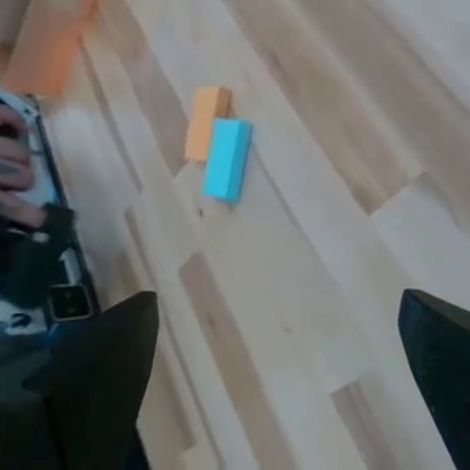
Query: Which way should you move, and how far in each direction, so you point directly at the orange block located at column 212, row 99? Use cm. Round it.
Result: Move 3 cm to the left and 4 cm up to align with the orange block located at column 212, row 99.
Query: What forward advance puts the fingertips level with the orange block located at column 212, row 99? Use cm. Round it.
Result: Around 26 cm forward.
